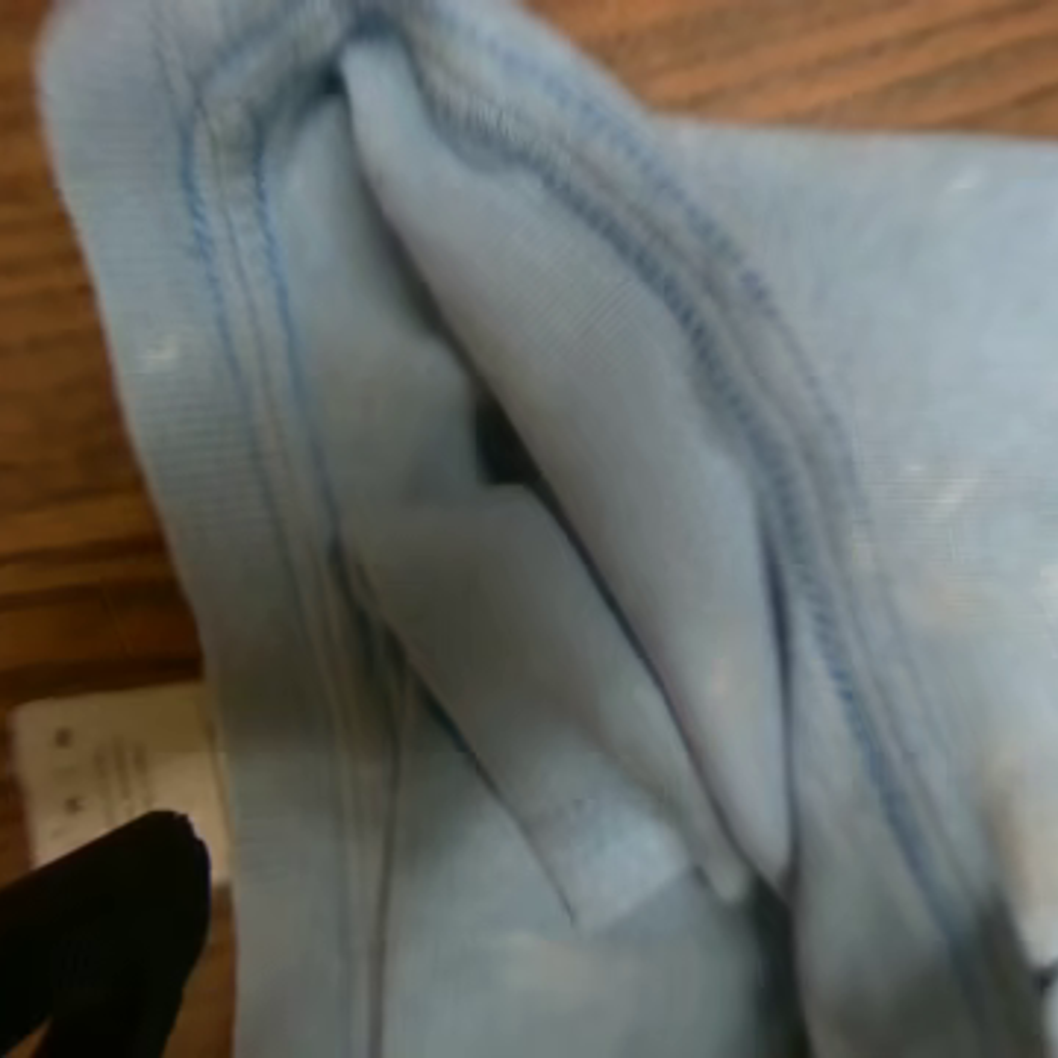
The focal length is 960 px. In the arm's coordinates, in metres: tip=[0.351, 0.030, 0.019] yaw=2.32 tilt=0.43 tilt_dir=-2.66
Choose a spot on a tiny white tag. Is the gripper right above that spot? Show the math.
Tiny white tag: pixel (113, 750)
Spot straight below the gripper: (636, 792)
Error right in the image: about -0.065 m
Error up in the image: about 0.005 m
Image right, in the arm's axes = (cos(yaw), sin(yaw)) = (cos(2.32), sin(2.32)) = (-0.681, 0.732)
Image up, in the arm's axes = (-sin(yaw), cos(yaw)) = (-0.732, -0.681)
Move = error right * image right + error up * image up = -0.065 * (-0.681, 0.732) + 0.005 * (-0.732, -0.681) = (0.041, -0.051) m
Target = tip + move = (0.351, 0.030) + (0.041, -0.051) = (0.392, -0.021) m
Distance to move = sqrt(0.041^2 + (-0.051)^2) = 0.065 m
Lined up (within 0.02 m)? 0.065 >= 0.02, so no
